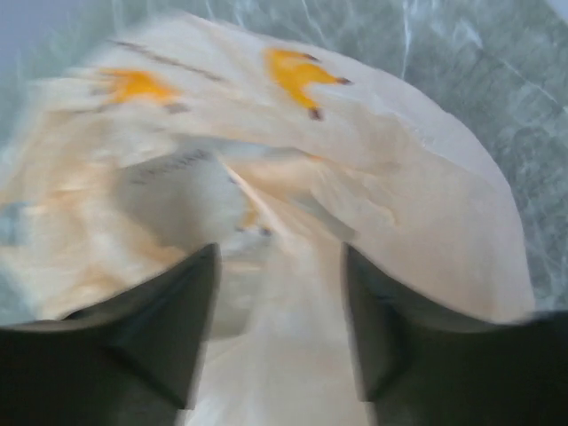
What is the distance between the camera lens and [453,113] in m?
0.286

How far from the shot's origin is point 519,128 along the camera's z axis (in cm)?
27.0

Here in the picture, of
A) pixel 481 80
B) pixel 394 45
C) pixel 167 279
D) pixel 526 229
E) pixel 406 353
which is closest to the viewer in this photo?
pixel 406 353

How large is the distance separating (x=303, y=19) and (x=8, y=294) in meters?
0.434

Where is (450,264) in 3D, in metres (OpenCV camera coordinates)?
(0.126, 0.042, 0.274)

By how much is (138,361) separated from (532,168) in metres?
0.295

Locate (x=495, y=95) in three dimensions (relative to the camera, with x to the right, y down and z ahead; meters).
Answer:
(0.165, -0.094, 0.279)

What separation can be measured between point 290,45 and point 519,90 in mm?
203

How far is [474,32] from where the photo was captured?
291 mm

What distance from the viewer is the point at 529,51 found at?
0.277 metres

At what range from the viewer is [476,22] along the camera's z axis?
0.291 meters

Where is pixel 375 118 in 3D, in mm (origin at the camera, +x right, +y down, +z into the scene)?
(74, -81, 305)

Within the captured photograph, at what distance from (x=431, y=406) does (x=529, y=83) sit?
300 mm

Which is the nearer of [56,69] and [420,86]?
[420,86]

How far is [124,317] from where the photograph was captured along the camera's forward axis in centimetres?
7.5

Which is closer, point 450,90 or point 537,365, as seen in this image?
point 537,365

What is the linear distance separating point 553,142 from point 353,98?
6.26 inches

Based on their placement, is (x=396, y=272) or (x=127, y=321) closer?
(x=127, y=321)

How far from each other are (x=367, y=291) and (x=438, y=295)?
201mm

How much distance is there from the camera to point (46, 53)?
42.9 centimetres

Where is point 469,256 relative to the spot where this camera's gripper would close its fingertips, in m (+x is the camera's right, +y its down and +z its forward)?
(0.146, 0.017, 0.123)

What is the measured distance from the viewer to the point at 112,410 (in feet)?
0.226

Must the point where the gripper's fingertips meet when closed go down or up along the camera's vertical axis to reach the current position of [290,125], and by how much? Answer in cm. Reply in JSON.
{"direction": "up", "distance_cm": 9.8}

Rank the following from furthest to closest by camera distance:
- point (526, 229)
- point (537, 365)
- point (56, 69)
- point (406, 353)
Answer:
1. point (56, 69)
2. point (526, 229)
3. point (406, 353)
4. point (537, 365)

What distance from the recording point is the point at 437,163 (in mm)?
289

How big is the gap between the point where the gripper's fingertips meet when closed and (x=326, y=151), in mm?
185

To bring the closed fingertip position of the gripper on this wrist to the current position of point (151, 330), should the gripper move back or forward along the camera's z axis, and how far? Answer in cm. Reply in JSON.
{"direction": "back", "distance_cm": 6.8}
